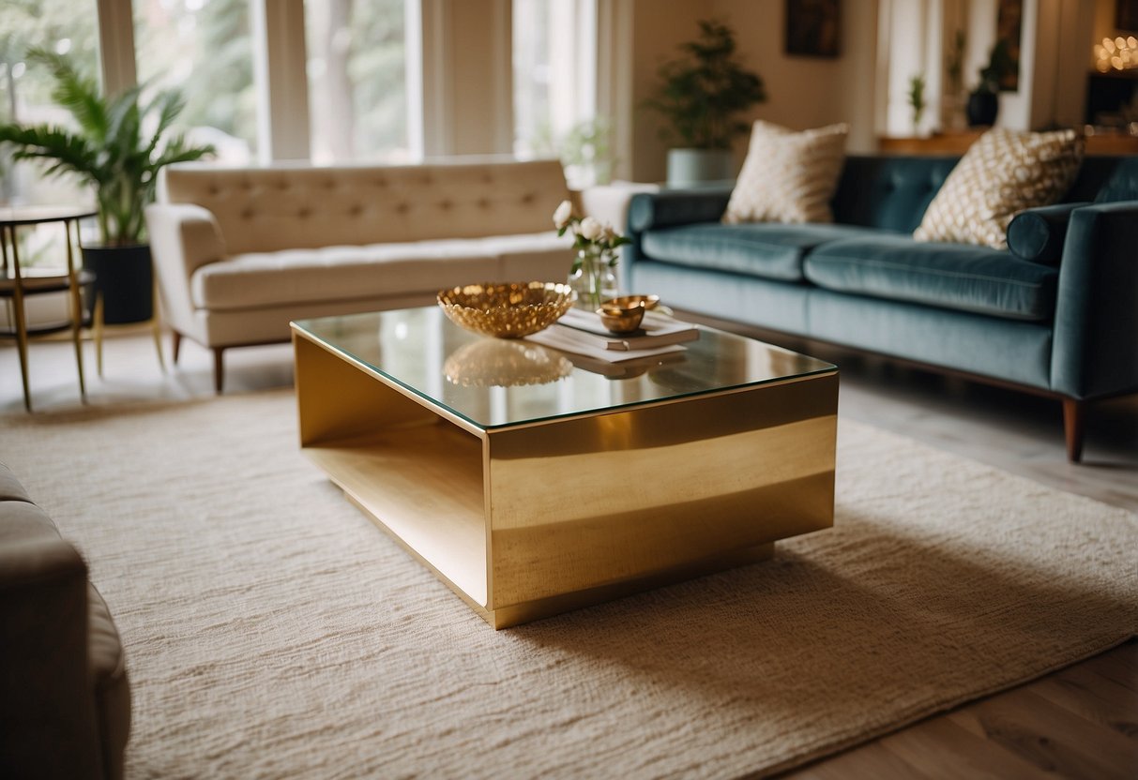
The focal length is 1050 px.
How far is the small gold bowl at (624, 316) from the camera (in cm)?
251.8
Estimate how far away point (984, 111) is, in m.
7.609
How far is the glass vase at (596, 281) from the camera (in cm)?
278.9
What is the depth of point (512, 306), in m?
2.545
